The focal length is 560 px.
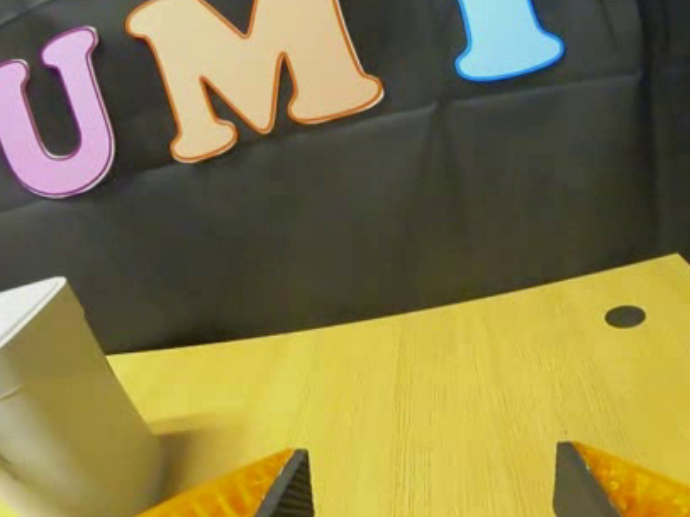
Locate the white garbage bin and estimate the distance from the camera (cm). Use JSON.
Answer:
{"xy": [33, 421], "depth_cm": 44.4}

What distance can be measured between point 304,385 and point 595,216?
54.3 centimetres

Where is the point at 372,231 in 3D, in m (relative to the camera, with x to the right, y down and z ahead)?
(0.044, -0.051, 0.891)

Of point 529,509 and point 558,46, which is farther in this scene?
point 558,46

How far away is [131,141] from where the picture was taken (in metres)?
0.88

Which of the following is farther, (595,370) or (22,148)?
(22,148)

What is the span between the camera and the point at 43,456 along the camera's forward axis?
451 mm

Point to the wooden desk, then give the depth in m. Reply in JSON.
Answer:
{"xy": [450, 446], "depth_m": 0.570}

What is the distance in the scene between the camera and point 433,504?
1.620ft

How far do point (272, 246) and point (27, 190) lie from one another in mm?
511

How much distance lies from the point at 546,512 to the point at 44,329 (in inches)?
20.22

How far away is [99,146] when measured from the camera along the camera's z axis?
89.3 cm

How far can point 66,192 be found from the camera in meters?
0.94

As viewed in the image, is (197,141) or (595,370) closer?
(595,370)

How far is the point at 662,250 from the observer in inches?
32.77

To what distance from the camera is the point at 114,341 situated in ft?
3.48

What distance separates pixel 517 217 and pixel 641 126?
0.26 meters

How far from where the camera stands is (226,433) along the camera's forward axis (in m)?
0.71

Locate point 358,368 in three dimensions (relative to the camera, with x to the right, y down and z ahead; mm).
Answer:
(18, 176, 779)
